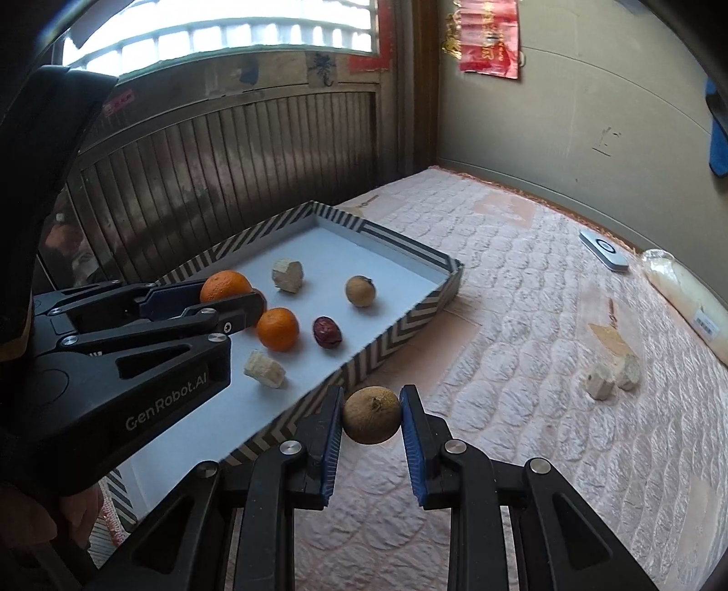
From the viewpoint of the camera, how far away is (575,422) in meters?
0.160

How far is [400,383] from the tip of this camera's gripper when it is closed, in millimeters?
70

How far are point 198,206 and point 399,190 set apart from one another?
1.121 ft

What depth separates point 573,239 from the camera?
0.352 m

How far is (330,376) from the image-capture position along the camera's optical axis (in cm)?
15.8

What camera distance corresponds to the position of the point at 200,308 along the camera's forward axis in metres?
0.109

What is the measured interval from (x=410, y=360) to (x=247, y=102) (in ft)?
1.407

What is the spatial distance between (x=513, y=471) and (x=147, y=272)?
1.487ft

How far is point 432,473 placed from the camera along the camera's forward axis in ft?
0.230

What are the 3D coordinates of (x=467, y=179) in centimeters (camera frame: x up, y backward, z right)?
(31.1, -52.1, 22.0)

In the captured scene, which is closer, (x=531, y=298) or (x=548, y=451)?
(x=548, y=451)

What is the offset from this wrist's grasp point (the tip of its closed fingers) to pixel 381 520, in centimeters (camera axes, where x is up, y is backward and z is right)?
(-7.6, -0.1, 0.8)

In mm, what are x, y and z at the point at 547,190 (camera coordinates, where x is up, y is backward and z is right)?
(350, -566, 480)

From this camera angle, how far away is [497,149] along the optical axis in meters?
0.591

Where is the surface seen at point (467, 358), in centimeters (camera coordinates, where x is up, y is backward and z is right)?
(-2.8, -20.7, 7.9)

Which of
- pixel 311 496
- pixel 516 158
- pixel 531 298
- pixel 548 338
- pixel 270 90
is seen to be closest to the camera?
pixel 311 496

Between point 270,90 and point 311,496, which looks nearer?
point 311,496

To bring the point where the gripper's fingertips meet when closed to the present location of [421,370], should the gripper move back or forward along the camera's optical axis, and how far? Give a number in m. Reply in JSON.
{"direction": "forward", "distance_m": 0.073}

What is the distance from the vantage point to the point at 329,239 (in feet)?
1.087

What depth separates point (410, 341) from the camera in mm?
221

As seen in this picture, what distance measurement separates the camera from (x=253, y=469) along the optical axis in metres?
0.066

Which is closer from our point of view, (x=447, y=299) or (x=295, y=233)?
(x=447, y=299)

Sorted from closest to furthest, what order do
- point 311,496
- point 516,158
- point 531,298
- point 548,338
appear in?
point 311,496, point 548,338, point 531,298, point 516,158

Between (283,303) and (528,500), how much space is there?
24.3cm

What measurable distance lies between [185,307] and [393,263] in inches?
8.32

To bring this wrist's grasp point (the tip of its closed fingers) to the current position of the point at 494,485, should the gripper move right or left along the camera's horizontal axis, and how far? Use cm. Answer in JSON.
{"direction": "right", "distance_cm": 3.3}

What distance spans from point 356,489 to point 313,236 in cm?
29.2
